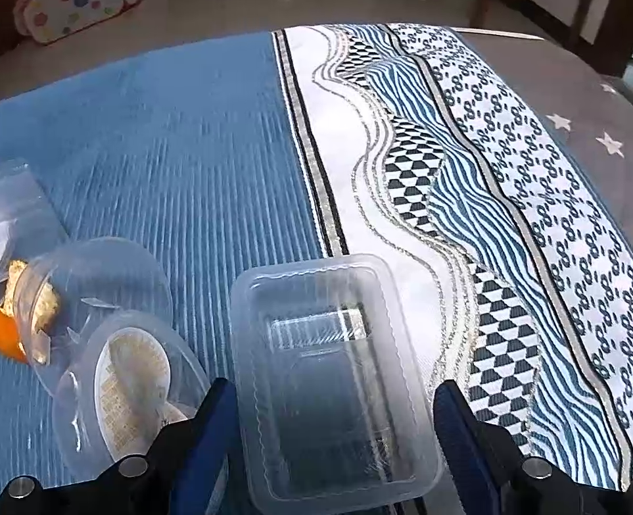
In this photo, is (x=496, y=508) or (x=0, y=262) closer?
(x=496, y=508)

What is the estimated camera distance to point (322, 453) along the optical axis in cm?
13.6

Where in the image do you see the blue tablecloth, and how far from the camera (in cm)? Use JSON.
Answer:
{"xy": [135, 156], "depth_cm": 23.2}

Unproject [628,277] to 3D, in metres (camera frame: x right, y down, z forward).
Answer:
(0.172, 0.008, 0.175)

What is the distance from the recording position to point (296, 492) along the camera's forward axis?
0.420 feet

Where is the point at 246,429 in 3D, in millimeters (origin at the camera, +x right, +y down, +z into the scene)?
(-27, 64, 142)

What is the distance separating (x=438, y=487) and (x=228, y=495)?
78mm

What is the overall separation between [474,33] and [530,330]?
0.328m

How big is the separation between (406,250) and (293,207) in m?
0.061

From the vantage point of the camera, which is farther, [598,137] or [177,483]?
[598,137]

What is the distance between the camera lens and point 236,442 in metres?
0.140

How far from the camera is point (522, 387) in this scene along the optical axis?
0.488 ft

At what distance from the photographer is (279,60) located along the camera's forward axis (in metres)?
0.291

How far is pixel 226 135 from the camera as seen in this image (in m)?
0.240

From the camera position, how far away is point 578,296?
173mm

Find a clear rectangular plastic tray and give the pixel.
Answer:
(332,386)

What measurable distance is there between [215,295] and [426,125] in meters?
0.165

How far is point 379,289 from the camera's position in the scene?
17.5cm

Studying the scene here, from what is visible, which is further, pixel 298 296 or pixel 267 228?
pixel 267 228

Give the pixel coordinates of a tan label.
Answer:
(135, 386)
